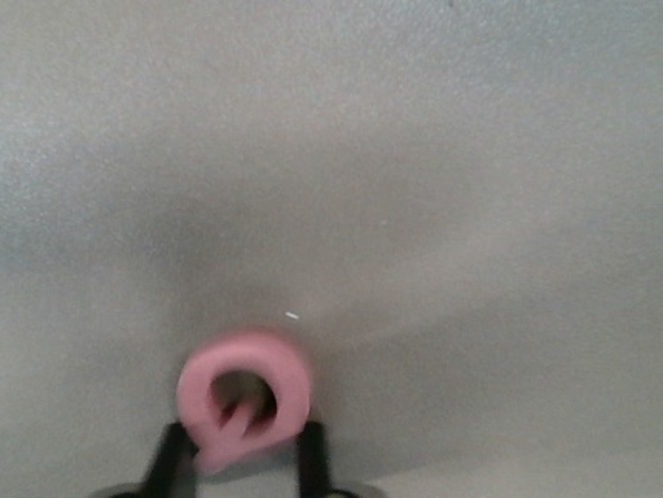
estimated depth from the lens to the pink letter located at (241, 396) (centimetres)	15.2
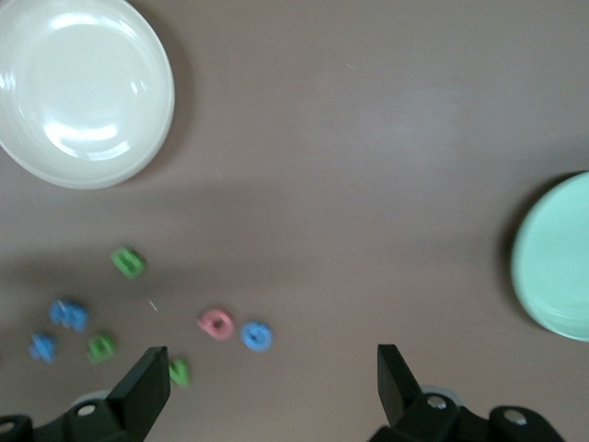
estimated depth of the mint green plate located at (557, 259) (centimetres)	41.1
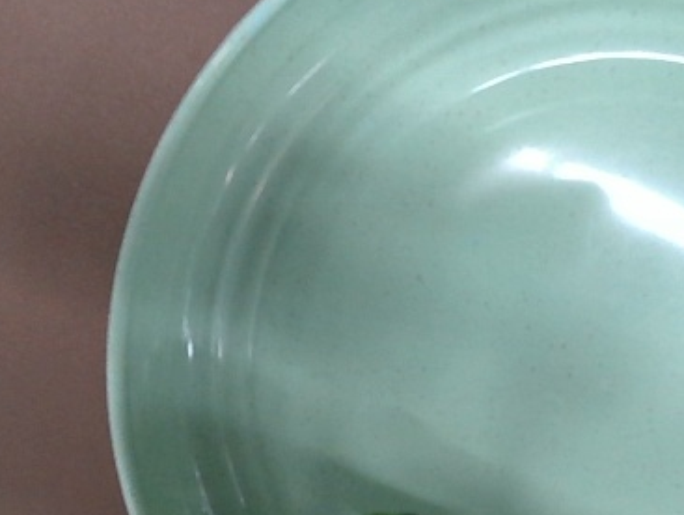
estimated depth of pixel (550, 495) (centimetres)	14.8
